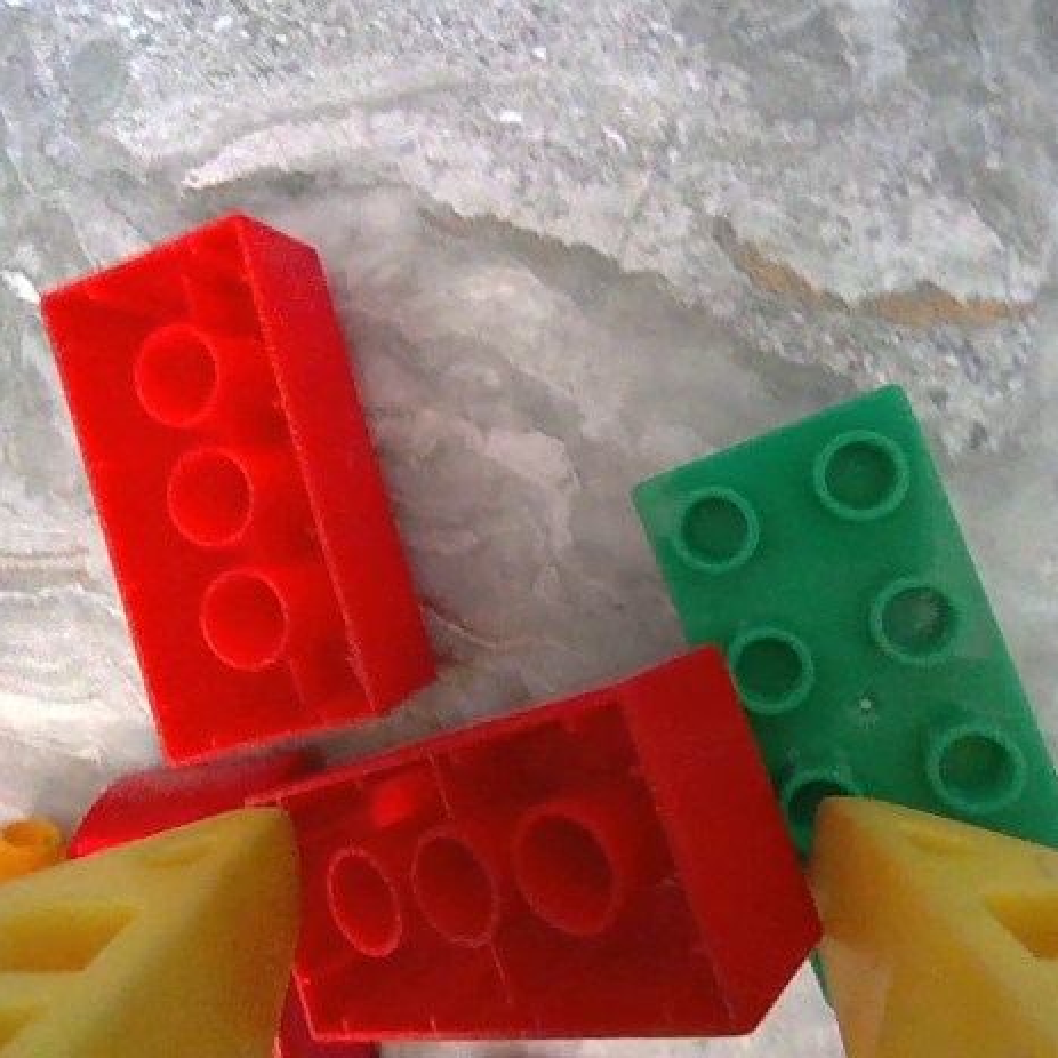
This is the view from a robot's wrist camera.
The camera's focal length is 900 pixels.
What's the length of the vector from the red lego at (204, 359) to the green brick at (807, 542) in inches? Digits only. 3.1
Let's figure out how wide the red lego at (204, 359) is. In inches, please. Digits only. 1.4
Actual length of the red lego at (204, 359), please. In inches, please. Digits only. 2.5
